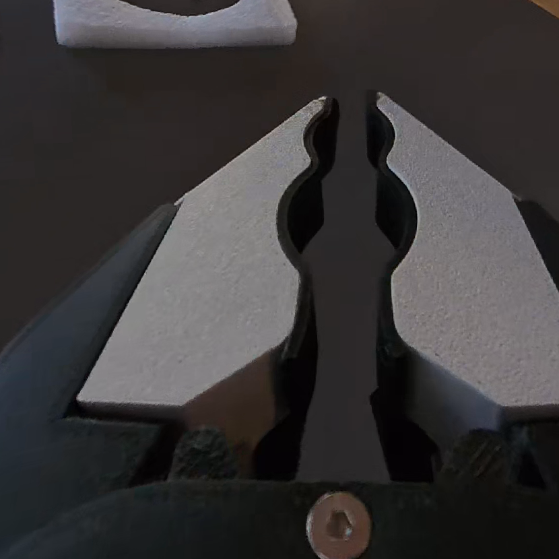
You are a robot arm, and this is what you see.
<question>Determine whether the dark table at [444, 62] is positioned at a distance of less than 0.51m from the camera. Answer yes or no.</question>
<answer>yes</answer>
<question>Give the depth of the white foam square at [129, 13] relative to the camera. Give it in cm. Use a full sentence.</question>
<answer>From where the picture was taken, the white foam square at [129, 13] is about 25.2cm away.</answer>
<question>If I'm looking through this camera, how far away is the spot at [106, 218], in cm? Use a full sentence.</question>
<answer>Measured from the camera, the spot at [106, 218] is 21.2cm away.</answer>
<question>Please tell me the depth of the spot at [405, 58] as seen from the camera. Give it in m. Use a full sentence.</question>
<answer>The spot at [405, 58] appears at a camera distance of 0.293m.</answer>
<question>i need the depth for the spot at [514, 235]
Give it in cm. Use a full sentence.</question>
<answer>In this image, the depth of the spot at [514, 235] is roughly 8.4cm.</answer>
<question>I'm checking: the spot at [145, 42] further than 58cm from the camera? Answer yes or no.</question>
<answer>no</answer>
